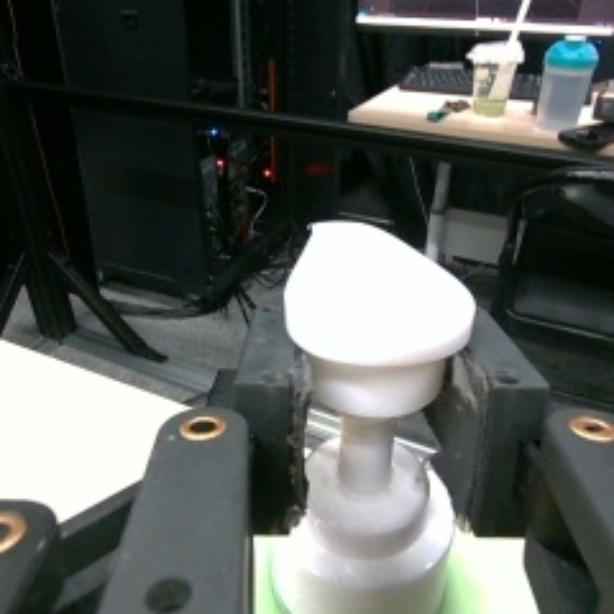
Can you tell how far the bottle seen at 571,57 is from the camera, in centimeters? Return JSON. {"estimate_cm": 95.7}
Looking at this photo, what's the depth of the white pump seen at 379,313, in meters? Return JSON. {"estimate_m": 0.085}
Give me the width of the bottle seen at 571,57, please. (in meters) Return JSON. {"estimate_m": 0.074}
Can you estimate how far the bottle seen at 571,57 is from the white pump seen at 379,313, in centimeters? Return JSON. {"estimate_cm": 106.6}
